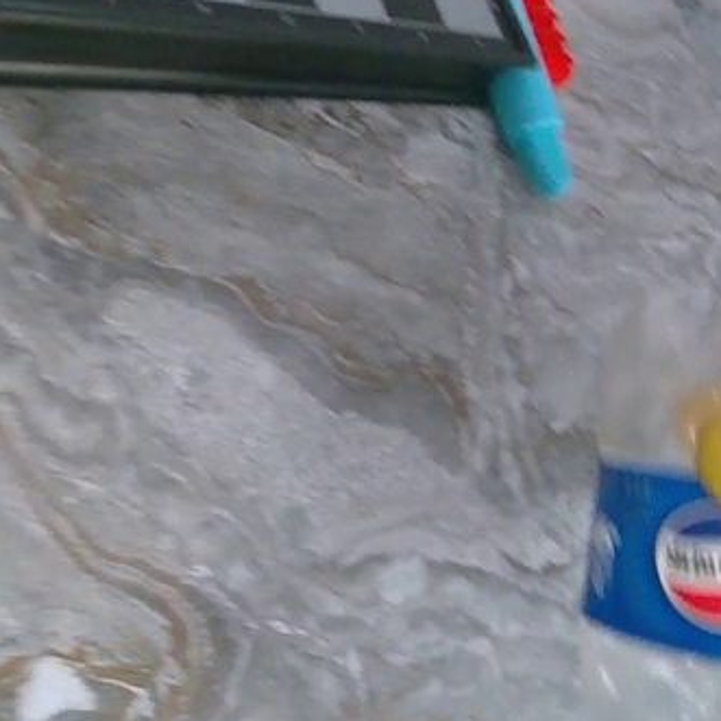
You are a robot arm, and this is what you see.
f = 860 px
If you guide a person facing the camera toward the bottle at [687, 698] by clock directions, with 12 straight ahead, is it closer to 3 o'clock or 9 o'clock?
9 o'clock
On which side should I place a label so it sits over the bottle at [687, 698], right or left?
right
